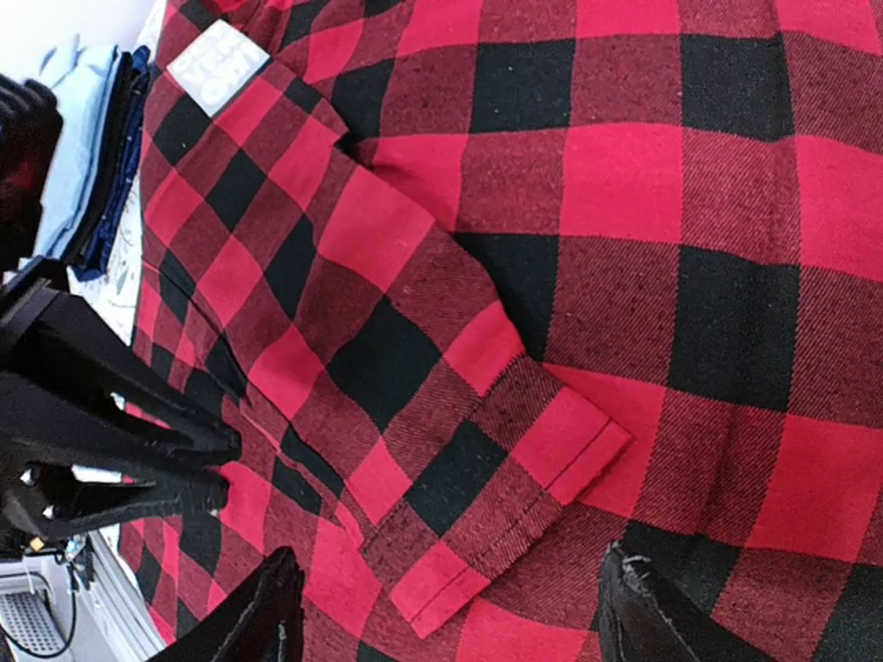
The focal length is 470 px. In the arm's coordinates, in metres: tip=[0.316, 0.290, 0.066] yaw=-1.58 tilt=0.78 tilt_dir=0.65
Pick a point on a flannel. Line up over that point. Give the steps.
Flannel: pixel (516, 276)
Going straight down, the gripper lands at: (526, 521)
Gap right in the image ~ -0.005 m
Gap up in the image ~ 0.078 m
Image right, in the arm's axes = (cos(yaw), sin(yaw)) = (cos(-1.58), sin(-1.58)) = (-0.009, -1.000)
Image up, in the arm's axes = (-sin(yaw), cos(yaw)) = (1.000, -0.009)
Move = gap right * image right + gap up * image up = -0.005 * (-0.009, -1.000) + 0.078 * (1.000, -0.009) = (0.078, 0.004) m
New position = tip + move = (0.316, 0.290) + (0.078, 0.004) = (0.394, 0.294) m
Length of the move = sqrt(0.078**2 + 0.004**2) = 0.078 m
Lined up already (within 0.02 m)? 0.078 >= 0.02, so no
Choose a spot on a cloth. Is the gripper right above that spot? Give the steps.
Cloth: pixel (93, 251)
Going straight down, the gripper lands at: (526, 521)
Gap right in the image ~ -0.410 m
Gap up in the image ~ 0.170 m
Image right, in the arm's axes = (cos(yaw), sin(yaw)) = (cos(-1.58), sin(-1.58)) = (-0.009, -1.000)
Image up, in the arm's axes = (-sin(yaw), cos(yaw)) = (1.000, -0.009)
Move = gap right * image right + gap up * image up = -0.410 * (-0.009, -1.000) + 0.170 * (1.000, -0.009) = (0.174, 0.408) m
New position = tip + move = (0.316, 0.290) + (0.174, 0.408) = (0.490, 0.698) m
Length of the move = sqrt(0.174**2 + 0.408**2) = 0.444 m
Lined up (within 0.02 m)? 0.444 >= 0.02, so no
